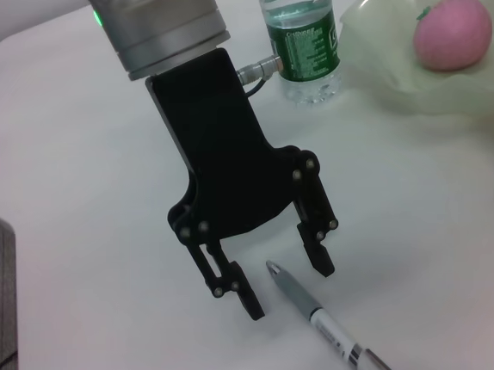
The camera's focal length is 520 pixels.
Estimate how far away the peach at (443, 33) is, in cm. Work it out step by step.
Physical span ≈ 6.3 cm
Opposite edges: (414, 33), (491, 33)
Apparent span = 491 − 414 = 77 px
Distance = focal length × physical span ÷ apparent span = 520 × 6.3 ÷ 77 = 42.5 cm
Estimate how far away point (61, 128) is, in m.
0.550
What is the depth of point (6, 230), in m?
0.453
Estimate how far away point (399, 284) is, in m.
0.326
